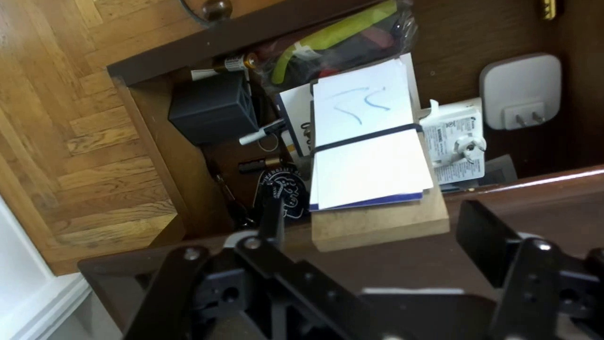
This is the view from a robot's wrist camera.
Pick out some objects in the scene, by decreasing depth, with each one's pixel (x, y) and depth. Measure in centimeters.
1. wooden block: [147, 210], 114.3 cm
2. wooden block: [142, 164], 107.0 cm
3. wooden block: [106, 138], 105.3 cm
4. wooden block: [133, 148], 105.3 cm
5. wooden block: [117, 116], 101.6 cm
6. wooden block: [99, 81], 97.8 cm
7. wooden drawer: [560, 158], 32.1 cm
8. black box: [219, 107], 31.8 cm
9. white plastic device: [457, 145], 29.7 cm
10. white plastic device: [524, 91], 29.0 cm
11. clear plastic bag: [386, 29], 28.2 cm
12. wooden block: [334, 230], 21.5 cm

